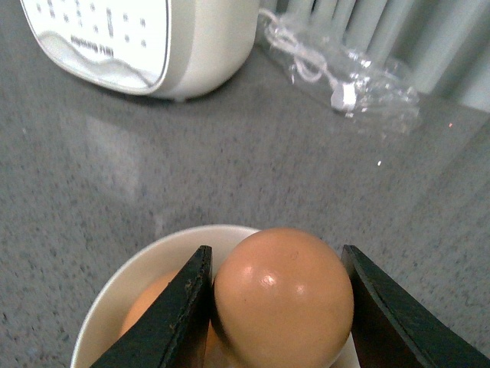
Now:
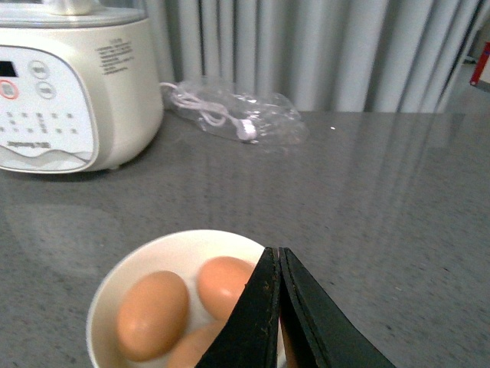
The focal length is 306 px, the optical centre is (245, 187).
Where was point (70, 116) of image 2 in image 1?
[143, 22]
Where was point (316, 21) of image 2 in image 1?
out of view
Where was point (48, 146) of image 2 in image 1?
[112, 53]
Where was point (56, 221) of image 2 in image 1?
[99, 147]
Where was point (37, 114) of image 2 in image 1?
[108, 11]
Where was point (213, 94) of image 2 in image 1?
[316, 40]
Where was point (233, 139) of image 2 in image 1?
[323, 104]
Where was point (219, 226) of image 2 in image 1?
[279, 215]
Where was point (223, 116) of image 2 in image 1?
[320, 71]
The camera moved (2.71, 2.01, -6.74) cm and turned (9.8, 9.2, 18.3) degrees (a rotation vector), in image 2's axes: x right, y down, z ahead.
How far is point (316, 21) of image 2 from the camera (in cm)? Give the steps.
Match in image 1: out of view, so can't triangulate
Depth: about 51.4 cm
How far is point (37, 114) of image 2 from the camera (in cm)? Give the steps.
Match in image 1: (108, 11)
Lens distortion: small
Without the rotation = (108, 11) rotated by (-9.8, -9.2, -18.3) degrees = (13, 120)
Parallax in x = 13 - 37 = -24 px
Pixels from centre = 13 - 245 = -232 px
Depth = (focal length * move right - pixels from centre * move ahead) / parallax = (306 * 2.71 - (-232) * (-6.74)) / (-24) = (829.26 - 1563.68) / (-24) = -734.42 / (-24) = 30.6 cm
